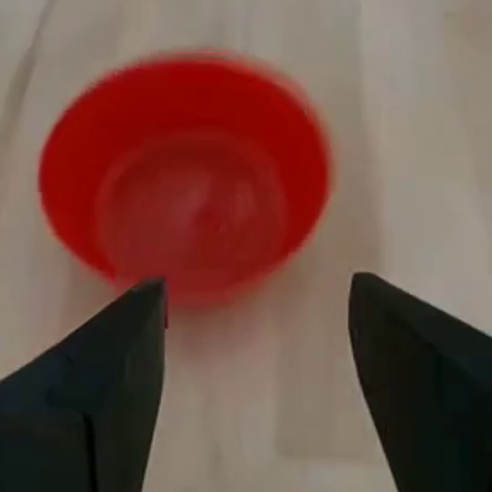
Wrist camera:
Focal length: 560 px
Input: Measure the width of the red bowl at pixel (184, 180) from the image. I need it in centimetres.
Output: My estimate is 11.7 centimetres.
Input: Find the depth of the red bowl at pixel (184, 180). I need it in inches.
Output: Estimated at 10.4 inches.
